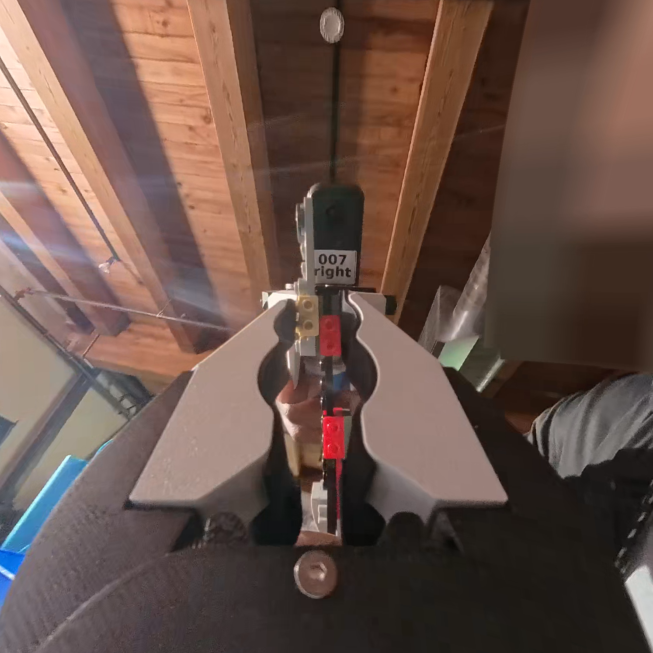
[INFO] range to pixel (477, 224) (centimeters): 276.4
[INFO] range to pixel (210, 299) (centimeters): 416.2
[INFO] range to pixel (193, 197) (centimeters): 308.0
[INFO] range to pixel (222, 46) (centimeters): 190.2
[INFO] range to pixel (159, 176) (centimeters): 298.5
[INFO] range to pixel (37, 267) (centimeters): 398.5
